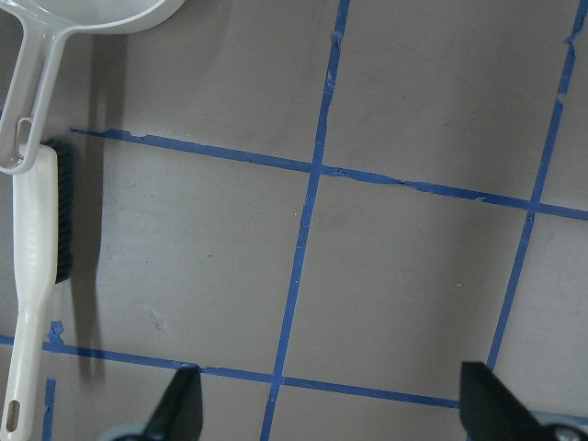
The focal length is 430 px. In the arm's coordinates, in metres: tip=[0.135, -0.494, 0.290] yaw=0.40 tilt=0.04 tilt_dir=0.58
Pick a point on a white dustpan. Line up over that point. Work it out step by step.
White dustpan: at (50, 20)
Going straight down, the gripper lands at: (297, 245)
Gap right in the image: about -0.214 m
Gap up in the image: about 0.216 m
Image right, in the arm's axes = (cos(yaw), sin(yaw)) = (cos(0.40), sin(0.40)) = (0.921, 0.389)
Image up, in the arm's axes = (-sin(yaw), cos(yaw)) = (-0.389, 0.921)
Move = gap right * image right + gap up * image up = -0.214 * (0.921, 0.389) + 0.216 * (-0.389, 0.921) = (-0.281, 0.116) m
New position = tip + move = (0.135, -0.494) + (-0.281, 0.116) = (-0.146, -0.378) m
Length of the move = sqrt((-0.281)^2 + 0.116^2) = 0.304 m
Lined up before the move (within 0.02 m)? 0.304 >= 0.02, so no
